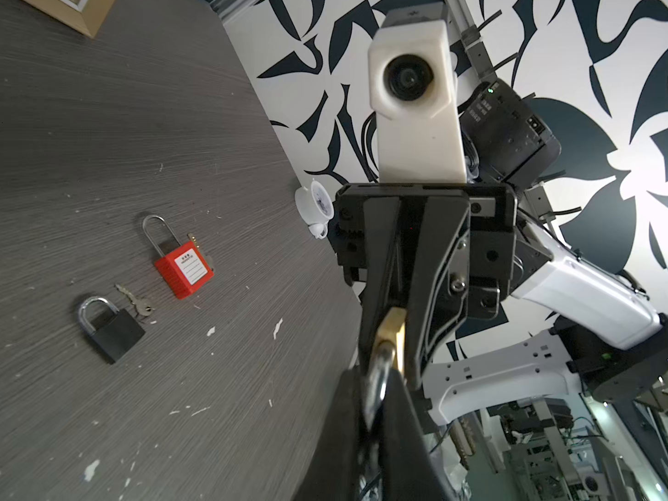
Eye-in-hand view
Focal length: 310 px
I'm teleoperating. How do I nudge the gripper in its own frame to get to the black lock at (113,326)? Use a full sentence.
In the end effector's own frame, reaching the black lock at (113,326) takes a move of 20.5 cm left, 10.2 cm down and 12.7 cm forward.

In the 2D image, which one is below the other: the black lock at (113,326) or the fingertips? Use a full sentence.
In the 2D image, the fingertips are below the black lock at (113,326).

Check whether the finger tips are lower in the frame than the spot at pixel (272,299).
Yes.

